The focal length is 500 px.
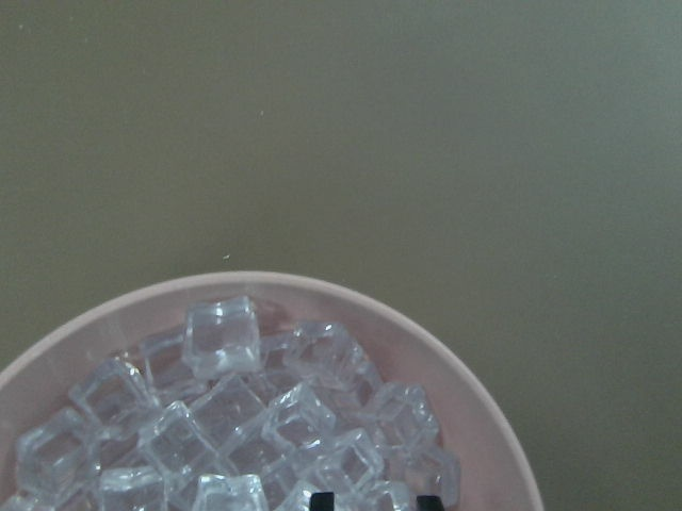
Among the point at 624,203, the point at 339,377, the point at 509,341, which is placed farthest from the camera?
the point at 624,203

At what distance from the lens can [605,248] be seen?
28.4cm

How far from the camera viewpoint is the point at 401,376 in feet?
0.652

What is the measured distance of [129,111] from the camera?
0.258m

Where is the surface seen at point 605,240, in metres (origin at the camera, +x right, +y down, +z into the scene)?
(0.152, -0.011, 0.285)

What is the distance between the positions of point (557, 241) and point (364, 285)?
0.374 ft

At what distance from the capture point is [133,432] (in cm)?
18.5

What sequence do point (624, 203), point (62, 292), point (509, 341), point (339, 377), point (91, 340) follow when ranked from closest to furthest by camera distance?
point (91, 340)
point (339, 377)
point (62, 292)
point (509, 341)
point (624, 203)

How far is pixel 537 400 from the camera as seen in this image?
26.5 cm

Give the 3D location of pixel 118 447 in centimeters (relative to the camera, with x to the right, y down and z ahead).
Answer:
(-8.3, 7.0, 18.3)

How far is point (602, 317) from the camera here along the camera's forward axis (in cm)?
27.7

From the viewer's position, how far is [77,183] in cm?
24.9

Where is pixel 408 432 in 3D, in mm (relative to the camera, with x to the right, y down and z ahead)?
(27, 69, 197)

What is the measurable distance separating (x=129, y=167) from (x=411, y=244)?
15.2 cm

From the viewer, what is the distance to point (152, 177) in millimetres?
255

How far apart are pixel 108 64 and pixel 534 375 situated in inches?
11.04

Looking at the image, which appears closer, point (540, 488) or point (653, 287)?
point (540, 488)

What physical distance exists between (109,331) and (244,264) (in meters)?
0.091

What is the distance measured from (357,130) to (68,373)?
0.182m

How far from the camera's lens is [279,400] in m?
0.195

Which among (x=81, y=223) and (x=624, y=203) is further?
(x=624, y=203)

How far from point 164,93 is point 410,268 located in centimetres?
16.0

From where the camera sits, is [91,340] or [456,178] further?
[456,178]
